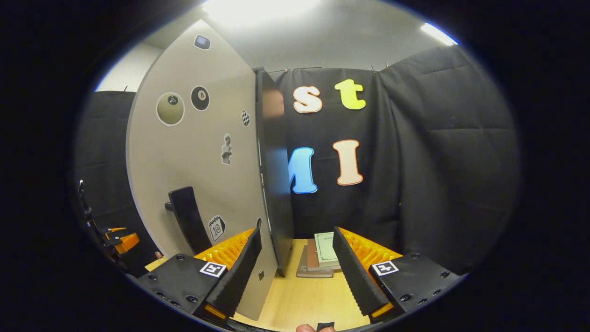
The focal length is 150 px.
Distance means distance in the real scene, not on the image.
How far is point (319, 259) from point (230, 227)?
0.488 m

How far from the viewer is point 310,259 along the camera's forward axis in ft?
1.889

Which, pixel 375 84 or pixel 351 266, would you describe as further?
pixel 375 84

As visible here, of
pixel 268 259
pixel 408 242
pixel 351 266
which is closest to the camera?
pixel 351 266

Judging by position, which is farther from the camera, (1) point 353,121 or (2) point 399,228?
(1) point 353,121

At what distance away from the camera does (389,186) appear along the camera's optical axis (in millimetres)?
745

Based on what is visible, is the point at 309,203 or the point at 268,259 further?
the point at 309,203

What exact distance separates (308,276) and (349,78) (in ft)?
4.483

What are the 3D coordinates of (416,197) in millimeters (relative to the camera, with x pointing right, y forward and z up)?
(623, 563, -178)

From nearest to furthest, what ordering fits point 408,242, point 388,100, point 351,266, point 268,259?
1. point 351,266
2. point 268,259
3. point 408,242
4. point 388,100

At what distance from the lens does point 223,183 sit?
0.242 meters

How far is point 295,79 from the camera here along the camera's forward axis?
854 mm

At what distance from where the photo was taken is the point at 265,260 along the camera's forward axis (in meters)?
0.364

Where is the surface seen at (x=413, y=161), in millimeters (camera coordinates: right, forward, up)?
(617, 599, 34)

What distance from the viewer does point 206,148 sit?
0.206 meters

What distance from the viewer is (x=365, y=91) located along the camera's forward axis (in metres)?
0.833

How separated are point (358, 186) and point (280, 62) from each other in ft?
3.797

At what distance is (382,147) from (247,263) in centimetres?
93.1

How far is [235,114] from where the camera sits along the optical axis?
29.0 cm

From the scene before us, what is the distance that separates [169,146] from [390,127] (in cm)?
99.0

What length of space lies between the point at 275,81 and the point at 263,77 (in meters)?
0.548

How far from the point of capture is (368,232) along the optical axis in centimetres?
83.4

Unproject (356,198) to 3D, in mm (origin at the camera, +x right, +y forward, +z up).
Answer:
(388, 864, -230)
